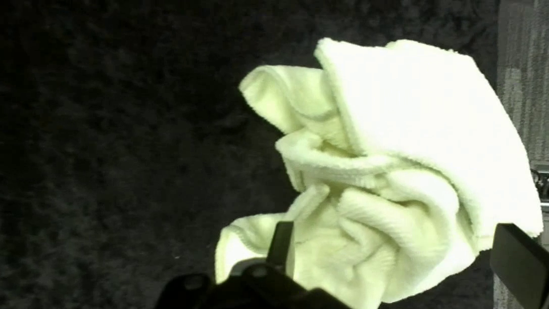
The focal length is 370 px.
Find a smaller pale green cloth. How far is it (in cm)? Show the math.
Position in the image: (418, 101)
Opposite edges: (284, 165), (540, 202)
Apparent span = √((540 - 284)² + (202 - 165)²) = 259 px
Actual span ≈ 14.5 cm
Depth = focal length · actual span / apparent span = 370 · 14.5 / 259 = 20.7 cm
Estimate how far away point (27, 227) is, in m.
0.228
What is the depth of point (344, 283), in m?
0.204
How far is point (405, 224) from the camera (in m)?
0.188
